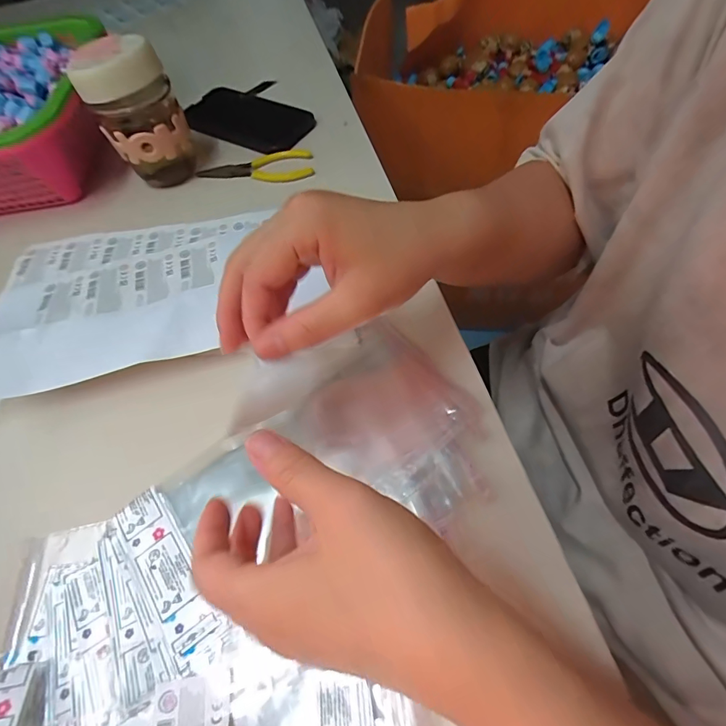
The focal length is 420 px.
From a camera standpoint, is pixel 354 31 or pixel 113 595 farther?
pixel 354 31

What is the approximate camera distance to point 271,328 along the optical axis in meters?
0.22

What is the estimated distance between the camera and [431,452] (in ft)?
0.93

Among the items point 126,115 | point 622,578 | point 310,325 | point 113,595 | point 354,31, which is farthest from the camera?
point 354,31

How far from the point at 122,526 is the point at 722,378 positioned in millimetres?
358

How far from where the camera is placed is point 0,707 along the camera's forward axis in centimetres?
22.1

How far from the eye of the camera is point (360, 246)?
0.21 m

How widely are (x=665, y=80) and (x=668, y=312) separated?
5.29 inches

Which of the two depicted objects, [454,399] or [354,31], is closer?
[454,399]

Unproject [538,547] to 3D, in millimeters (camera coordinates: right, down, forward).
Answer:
(110, 116, 266)

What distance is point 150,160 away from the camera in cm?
43.5

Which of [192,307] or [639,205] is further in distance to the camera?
[192,307]

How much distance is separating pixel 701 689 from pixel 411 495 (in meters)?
0.24

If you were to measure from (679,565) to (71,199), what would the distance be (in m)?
0.64

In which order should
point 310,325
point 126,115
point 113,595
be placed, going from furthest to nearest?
point 126,115 → point 113,595 → point 310,325

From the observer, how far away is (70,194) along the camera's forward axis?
46.5 centimetres

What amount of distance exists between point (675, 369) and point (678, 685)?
0.775 feet

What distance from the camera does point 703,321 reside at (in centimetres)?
21.4

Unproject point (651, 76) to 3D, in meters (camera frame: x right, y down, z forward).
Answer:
(0.169, -0.167, 0.247)

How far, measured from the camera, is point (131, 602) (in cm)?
25.5

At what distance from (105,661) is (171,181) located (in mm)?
435

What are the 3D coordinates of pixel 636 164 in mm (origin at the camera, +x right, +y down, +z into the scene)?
(178, -129, 275)

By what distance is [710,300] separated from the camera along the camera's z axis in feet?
0.69
